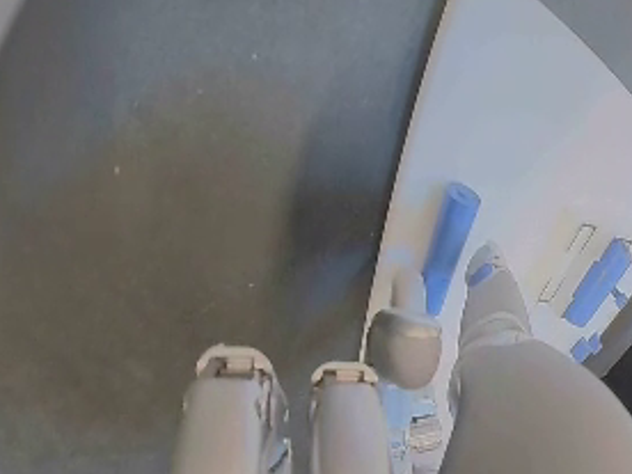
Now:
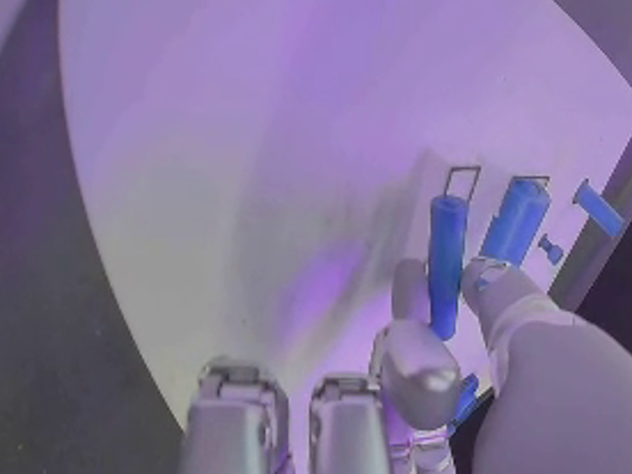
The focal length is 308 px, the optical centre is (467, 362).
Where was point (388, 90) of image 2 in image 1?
[570, 164]
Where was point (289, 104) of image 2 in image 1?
[530, 155]
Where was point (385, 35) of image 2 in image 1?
[579, 134]
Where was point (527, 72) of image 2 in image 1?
out of view
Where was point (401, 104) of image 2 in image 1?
[573, 174]
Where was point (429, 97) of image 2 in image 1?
[586, 173]
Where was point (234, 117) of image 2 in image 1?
[507, 151]
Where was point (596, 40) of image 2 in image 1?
out of view
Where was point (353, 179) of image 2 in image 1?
[539, 209]
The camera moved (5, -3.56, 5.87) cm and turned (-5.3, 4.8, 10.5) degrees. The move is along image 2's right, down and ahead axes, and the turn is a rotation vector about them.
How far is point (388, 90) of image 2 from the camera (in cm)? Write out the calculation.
Same point in image 1: (570, 164)
Lens distortion: too large to triangulate
Estimated depth ≈ 8.1 cm
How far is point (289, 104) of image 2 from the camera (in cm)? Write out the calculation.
Same point in image 1: (530, 155)
Lens distortion: too large to triangulate
Estimated depth ≈ 6.2 cm
